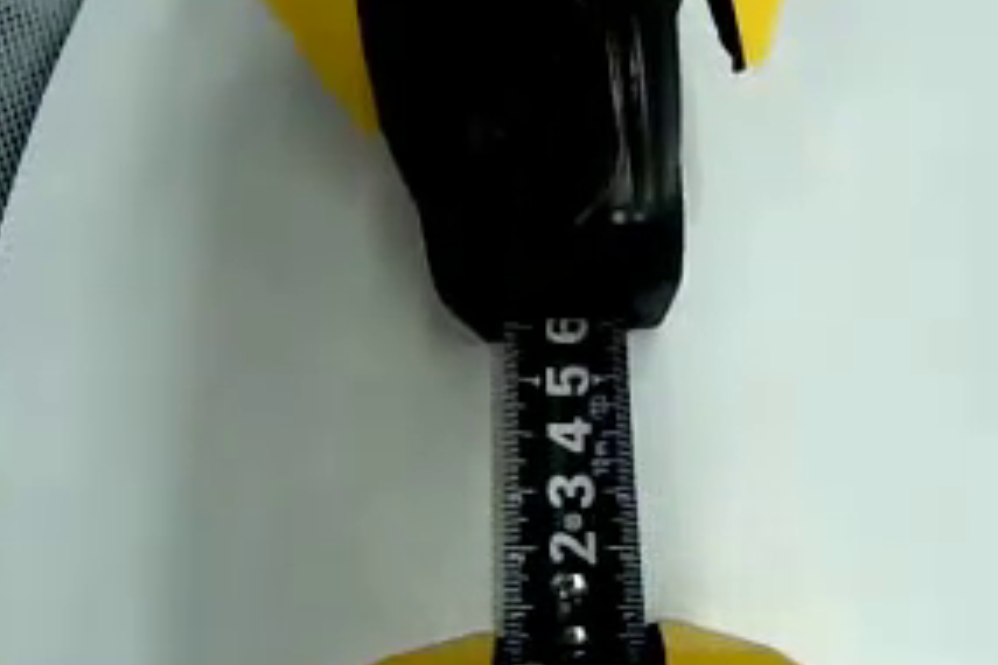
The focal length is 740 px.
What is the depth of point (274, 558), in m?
0.136
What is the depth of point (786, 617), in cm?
12.4
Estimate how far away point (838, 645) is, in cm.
12.1
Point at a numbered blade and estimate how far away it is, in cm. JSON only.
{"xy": [569, 561], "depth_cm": 11.6}
